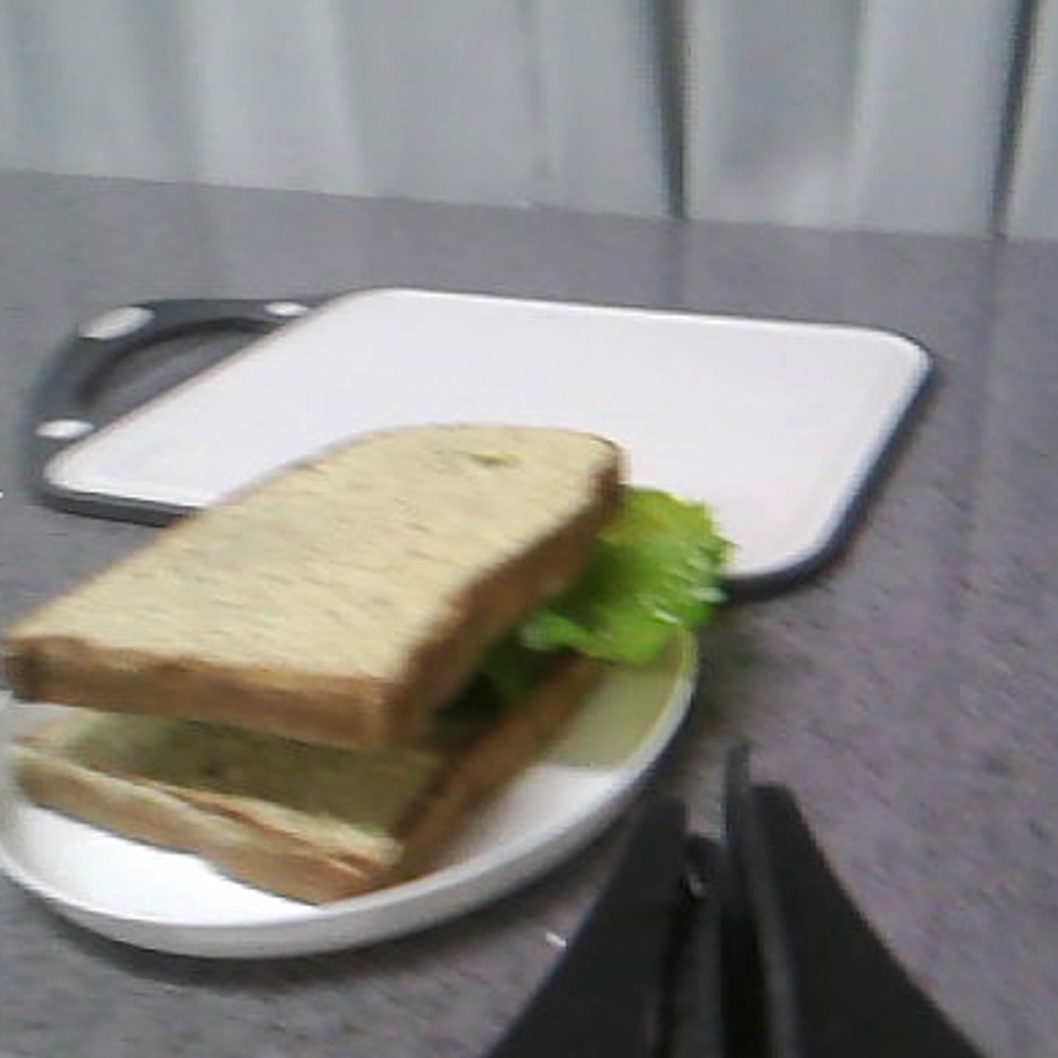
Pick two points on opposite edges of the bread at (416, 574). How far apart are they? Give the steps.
Actual size ≈ 13.3 cm
Edges: (127, 712), (619, 479)
Size in the image = √((619 - 127)² + (712 - 479)²) = 544 px
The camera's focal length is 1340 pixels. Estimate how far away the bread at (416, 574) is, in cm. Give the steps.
Depth = focal length · actual size / size in the image = 1340 · 13.3 / 544 = 32.8 cm
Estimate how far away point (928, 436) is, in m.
0.53
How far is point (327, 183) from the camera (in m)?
0.90
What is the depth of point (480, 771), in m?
0.33
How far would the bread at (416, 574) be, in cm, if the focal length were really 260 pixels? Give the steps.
Depth = focal length · actual size / size in the image = 260 · 13.3 / 544 = 6.4 cm
